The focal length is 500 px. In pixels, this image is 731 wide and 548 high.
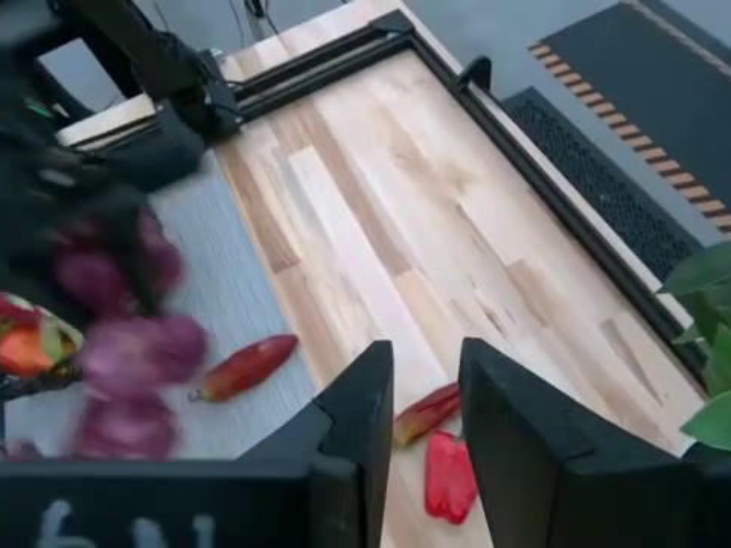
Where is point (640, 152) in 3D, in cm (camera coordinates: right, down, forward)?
(91.9, -40.5, 161.0)

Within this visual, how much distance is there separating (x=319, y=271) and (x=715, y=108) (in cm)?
171.4

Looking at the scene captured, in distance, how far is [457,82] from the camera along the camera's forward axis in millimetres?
744

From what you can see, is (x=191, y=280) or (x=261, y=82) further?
(x=261, y=82)

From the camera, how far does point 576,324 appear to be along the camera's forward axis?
557 mm

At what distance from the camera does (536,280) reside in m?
0.591

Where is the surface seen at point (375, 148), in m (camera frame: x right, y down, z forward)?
(0.015, -0.187, 0.735)

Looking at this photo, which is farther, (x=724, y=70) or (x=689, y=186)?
(x=724, y=70)

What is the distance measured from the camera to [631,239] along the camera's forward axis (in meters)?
0.889

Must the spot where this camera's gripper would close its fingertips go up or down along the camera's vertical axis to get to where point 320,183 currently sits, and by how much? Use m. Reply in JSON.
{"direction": "up", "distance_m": 0.151}

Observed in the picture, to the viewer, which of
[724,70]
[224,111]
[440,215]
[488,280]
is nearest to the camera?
[488,280]

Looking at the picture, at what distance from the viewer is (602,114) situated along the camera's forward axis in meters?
1.716

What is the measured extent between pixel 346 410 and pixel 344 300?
0.551m

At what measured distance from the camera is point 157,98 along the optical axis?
0.706 meters

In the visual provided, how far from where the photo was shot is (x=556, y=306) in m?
0.571

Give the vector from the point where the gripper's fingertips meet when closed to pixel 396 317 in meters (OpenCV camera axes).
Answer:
(0.025, 0.034, 0.490)

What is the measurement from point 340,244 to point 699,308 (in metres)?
0.503

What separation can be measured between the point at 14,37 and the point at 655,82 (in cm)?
191.3

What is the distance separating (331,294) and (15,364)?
0.348 metres

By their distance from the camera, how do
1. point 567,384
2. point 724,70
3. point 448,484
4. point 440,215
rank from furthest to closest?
point 724,70 > point 440,215 > point 567,384 > point 448,484

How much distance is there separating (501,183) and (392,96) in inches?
9.56

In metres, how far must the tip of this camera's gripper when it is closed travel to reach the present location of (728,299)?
0.147

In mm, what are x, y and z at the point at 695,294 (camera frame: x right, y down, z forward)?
(129, 8, 188)

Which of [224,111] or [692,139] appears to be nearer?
[224,111]

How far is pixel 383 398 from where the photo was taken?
8.0cm

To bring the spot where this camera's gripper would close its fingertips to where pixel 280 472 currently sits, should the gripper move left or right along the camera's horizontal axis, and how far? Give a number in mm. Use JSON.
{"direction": "left", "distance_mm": 20}

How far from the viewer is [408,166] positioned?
70.8 centimetres
